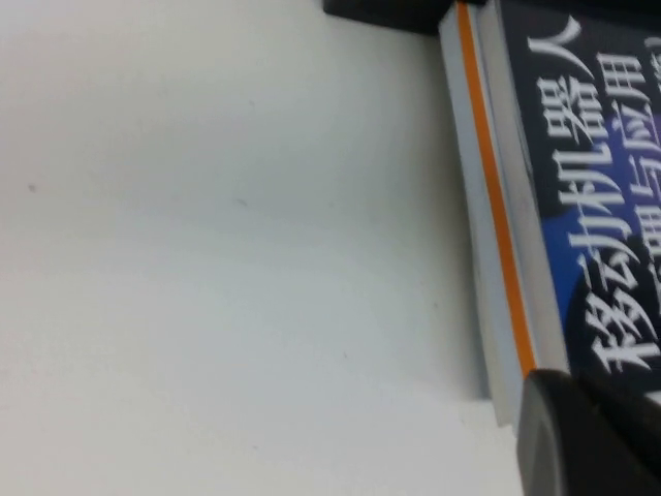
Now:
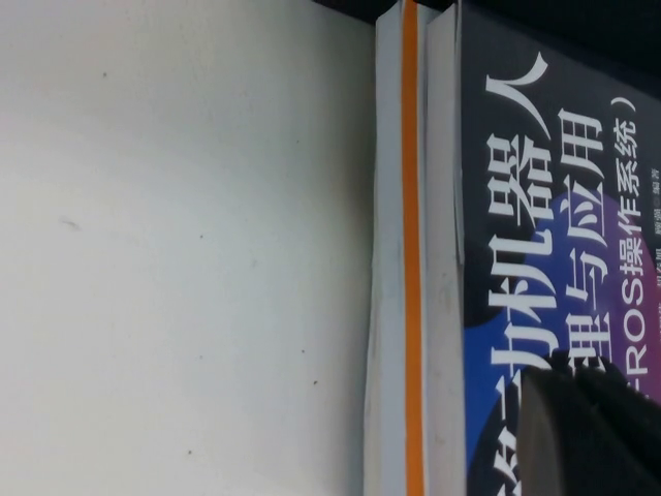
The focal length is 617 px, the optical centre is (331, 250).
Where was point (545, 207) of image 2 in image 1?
[599, 126]
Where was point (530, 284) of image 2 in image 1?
[596, 185]
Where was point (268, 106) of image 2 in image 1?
[362, 103]
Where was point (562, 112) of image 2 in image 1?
[599, 55]
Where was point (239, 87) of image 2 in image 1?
[338, 93]
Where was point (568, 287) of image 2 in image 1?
[632, 185]
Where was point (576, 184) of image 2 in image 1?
[624, 107]
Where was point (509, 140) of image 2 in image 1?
[556, 79]
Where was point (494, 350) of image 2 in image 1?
[571, 235]
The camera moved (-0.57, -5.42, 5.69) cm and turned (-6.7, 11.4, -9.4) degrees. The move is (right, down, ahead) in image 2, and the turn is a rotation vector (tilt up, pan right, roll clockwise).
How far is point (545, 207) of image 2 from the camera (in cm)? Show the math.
Match in image 1: (599, 126)
Lens distortion: small
Corrected for the turn = (599, 126) rotated by (6.7, -11.4, 9.4) degrees = (490, 94)
Shift in y = 94 - 207 = -113 px
Pixels from centre = 94 - 250 = -156 px
Depth = (focal length * move down - pixels from centre * move ahead) / shift = (617 * (-5.42) - (-156) * 5.69) / (-113) = (-3344.14 - (-887.64)) / (-113) = -2456.5 / (-113) = 21.7 cm
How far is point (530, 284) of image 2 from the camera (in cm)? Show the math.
Match in image 1: (596, 185)
Lens distortion: small
Corrected for the turn = (596, 185) rotated by (6.7, -11.4, 9.4) degrees = (476, 150)
Shift in y = 150 - 284 = -134 px
Pixels from centre = 150 - 250 = -100 px
Depth = (focal length * move down - pixels from centre * move ahead) / shift = (617 * (-5.42) - (-100) * 5.69) / (-134) = (-3344.14 - (-569)) / (-134) = -2775.14 / (-134) = 20.7 cm
